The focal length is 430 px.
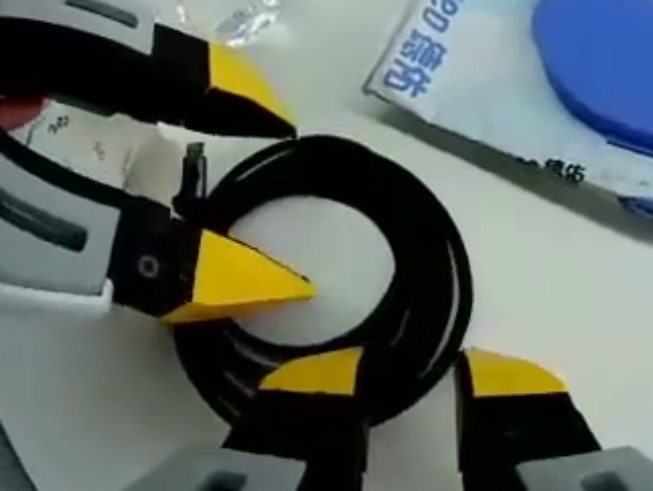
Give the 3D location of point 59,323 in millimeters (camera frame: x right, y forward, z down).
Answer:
(-154, 209, 52)

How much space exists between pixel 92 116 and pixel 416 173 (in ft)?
0.474

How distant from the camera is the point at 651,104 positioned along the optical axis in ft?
0.353

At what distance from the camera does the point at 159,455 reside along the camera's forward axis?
16.0cm

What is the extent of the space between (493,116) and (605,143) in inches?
1.59

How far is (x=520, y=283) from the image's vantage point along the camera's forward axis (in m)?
0.125

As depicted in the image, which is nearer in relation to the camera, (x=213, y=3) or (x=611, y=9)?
(x=611, y=9)

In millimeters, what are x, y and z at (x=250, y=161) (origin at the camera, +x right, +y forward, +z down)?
(-31, 166, -32)

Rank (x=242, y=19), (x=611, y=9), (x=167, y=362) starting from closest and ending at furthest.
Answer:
(x=611, y=9) < (x=167, y=362) < (x=242, y=19)

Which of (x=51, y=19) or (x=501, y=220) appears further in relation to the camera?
(x=501, y=220)

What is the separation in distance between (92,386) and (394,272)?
164mm

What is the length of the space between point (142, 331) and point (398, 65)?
0.518 feet

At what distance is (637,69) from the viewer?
4.41 inches

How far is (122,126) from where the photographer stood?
17.9cm

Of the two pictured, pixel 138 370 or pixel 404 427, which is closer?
pixel 404 427

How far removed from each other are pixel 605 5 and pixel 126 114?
0.614 feet

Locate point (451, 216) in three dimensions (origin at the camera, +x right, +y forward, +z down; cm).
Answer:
(4.1, 13.8, -0.9)

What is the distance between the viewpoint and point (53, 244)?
84mm

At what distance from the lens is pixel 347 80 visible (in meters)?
0.175

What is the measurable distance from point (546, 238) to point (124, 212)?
12.4 cm

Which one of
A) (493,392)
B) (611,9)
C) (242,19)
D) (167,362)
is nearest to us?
(493,392)

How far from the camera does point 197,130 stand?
0.144m

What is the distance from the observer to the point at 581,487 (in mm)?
50
